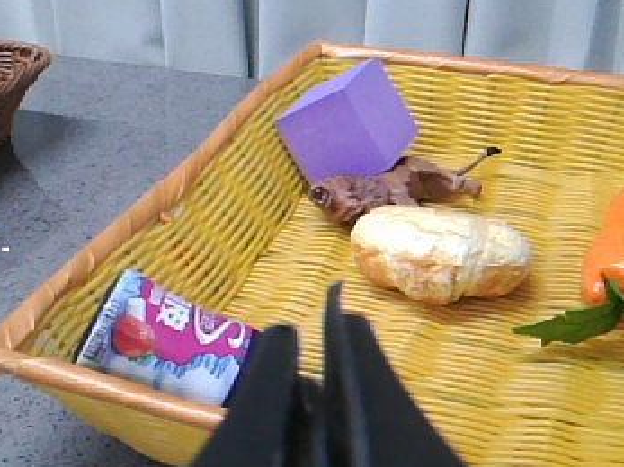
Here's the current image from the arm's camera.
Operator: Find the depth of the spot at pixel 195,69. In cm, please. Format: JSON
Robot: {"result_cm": 83.0}
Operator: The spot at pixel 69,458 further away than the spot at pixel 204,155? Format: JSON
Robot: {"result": false}
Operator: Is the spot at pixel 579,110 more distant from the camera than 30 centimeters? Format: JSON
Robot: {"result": true}
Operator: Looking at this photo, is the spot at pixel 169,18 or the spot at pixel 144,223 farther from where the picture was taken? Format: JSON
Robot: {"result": "spot at pixel 169,18"}
